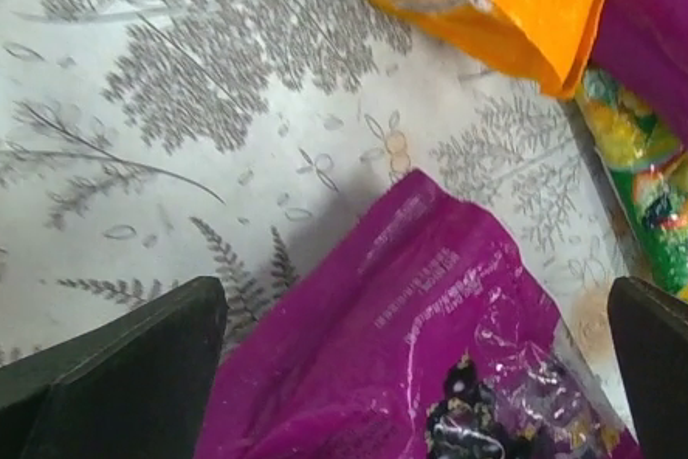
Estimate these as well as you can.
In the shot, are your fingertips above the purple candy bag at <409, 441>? Yes.
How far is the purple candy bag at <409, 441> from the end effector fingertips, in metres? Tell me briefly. Around 0.069 meters, I'd say.
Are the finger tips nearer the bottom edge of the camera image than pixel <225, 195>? Yes.
